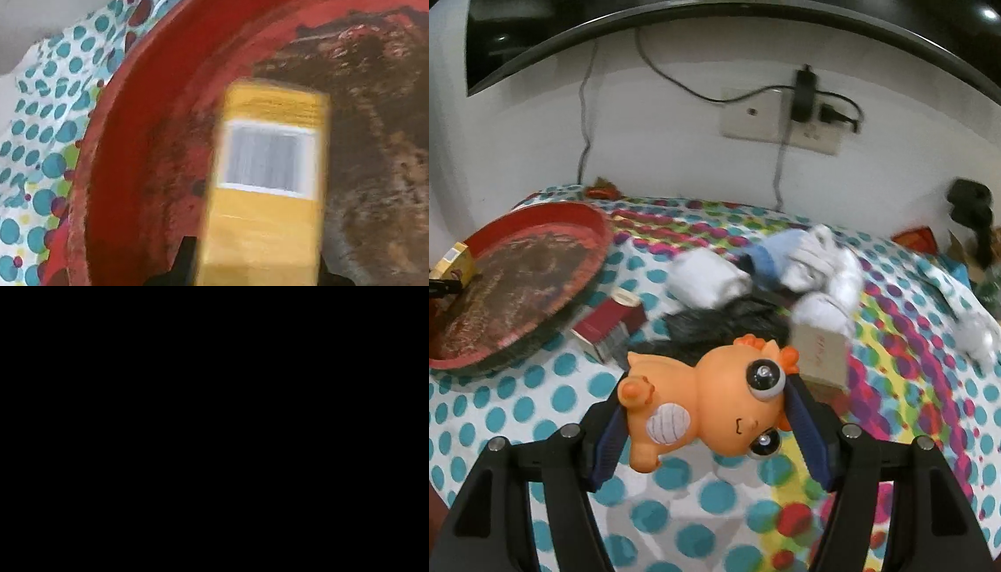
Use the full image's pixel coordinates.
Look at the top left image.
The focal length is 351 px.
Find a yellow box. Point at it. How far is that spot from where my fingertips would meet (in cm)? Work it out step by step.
Where the fingertips would meet: pixel (249, 249), depth ≈ 13.1 cm
Yellow box: pixel (260, 233), depth ≈ 8.7 cm
Ahead = object depth - fingertip depth = 8.7 - 13.1 = -4.4 cm
Right of the fingertips ≈ 0.3 cm
Down from the fingertips ≈ -1.6 cm
Straight-line distance = √(ahead² + right² + down²) = √((-4.4)² + 0.3² + (-1.6)²) = 4.7 cm
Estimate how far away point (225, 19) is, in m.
0.188
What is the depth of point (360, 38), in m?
0.191
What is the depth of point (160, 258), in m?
0.140
